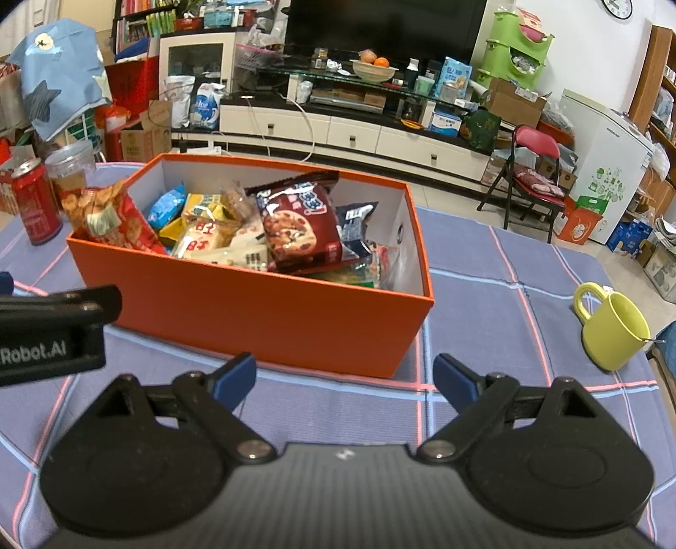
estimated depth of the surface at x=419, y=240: 253 mm
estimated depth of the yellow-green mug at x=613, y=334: 289 mm
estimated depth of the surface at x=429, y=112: 1348 mm
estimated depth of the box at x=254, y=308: 208 mm
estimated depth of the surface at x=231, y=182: 324 mm
